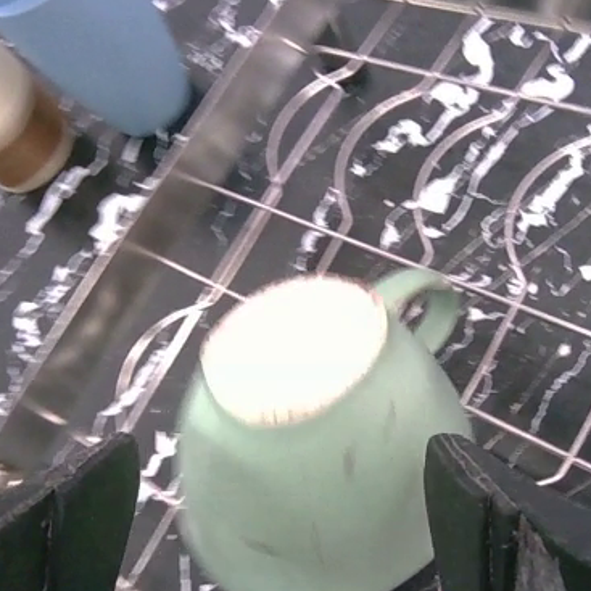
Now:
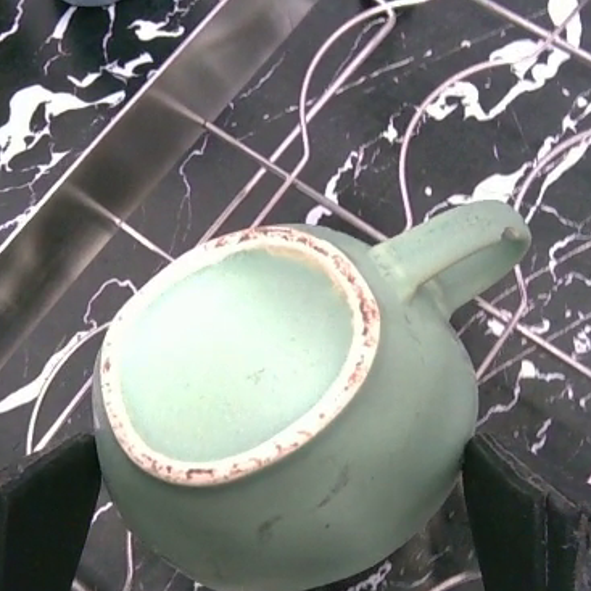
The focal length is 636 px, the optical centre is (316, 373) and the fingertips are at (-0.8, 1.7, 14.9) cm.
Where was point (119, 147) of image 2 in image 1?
[161, 213]
